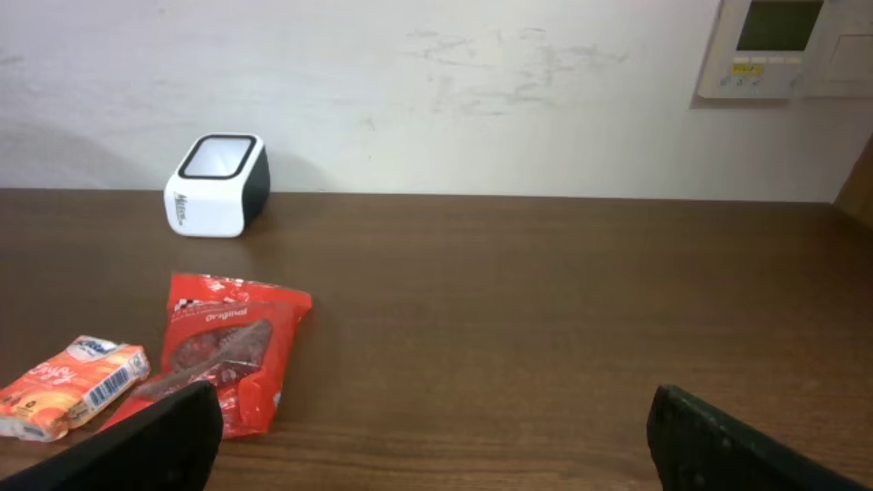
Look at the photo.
1. If you covered the right half of this photo with your hand, would most of the red bag near x=235, y=318 still be visible?
yes
2. Which way should the orange pack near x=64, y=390 slide to get farther from the centre of the photo, left or right?
left
3. After giving the photo a quarter turn to the left, is the gripper below or above the barcode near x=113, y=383?
above
